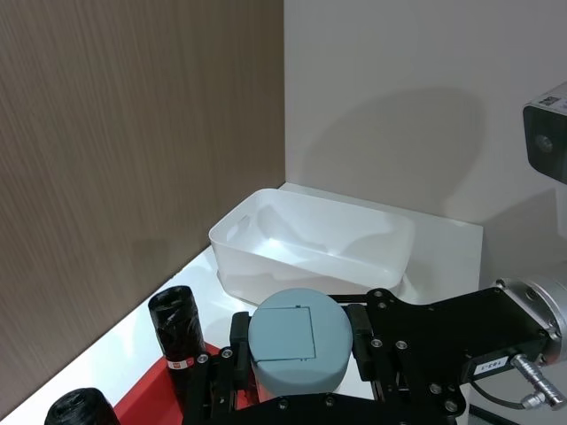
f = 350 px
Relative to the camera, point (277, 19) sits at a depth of 74.4 cm.
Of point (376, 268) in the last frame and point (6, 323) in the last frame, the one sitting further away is point (376, 268) in the last frame.
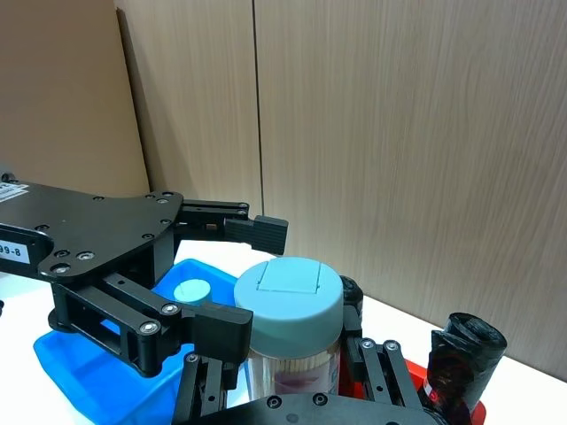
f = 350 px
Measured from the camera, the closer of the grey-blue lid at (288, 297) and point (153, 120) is the grey-blue lid at (288, 297).
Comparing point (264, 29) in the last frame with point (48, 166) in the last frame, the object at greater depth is point (48, 166) in the last frame.
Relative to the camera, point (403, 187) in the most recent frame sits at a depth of 48.9 cm.
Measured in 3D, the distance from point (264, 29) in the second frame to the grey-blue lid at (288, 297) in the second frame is 53.1 cm.
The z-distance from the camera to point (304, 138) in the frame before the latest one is 87.6 cm.
